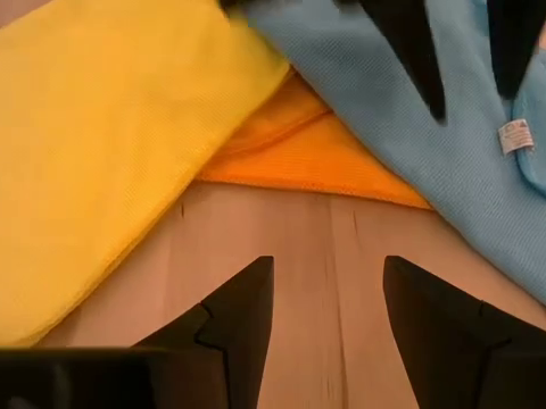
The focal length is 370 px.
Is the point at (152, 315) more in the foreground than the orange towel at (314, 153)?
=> yes
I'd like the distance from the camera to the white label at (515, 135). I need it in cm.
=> ~22.6 cm
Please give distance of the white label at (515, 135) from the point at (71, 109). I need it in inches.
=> ~11.2 in
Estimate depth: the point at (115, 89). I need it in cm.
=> ~24.8 cm
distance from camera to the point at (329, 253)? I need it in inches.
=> ~8.1 in
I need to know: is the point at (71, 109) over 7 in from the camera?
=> yes
